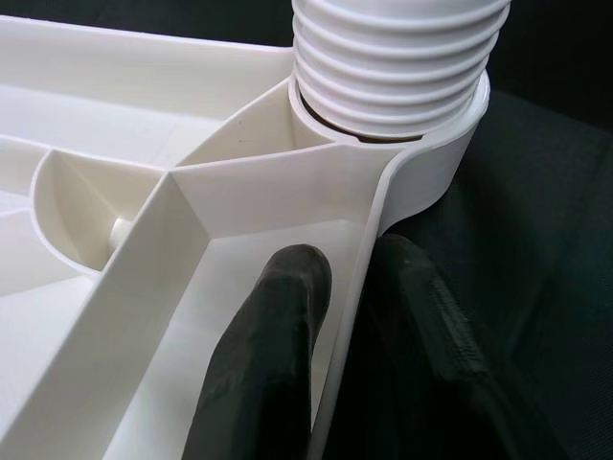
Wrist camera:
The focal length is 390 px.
Which one is more distant from the lens: pixel (273,269) or pixel (563,327)?
Answer:
Pixel (563,327)
which one is more distant pixel (165,308) or pixel (383,32)
Answer:
Pixel (165,308)
How far away from the viewer does pixel (336,101) sit in inches?
Answer:
4.1 inches
Depth-wise, which is further back, pixel (446,283) or pixel (331,179)?
Answer:
Pixel (331,179)
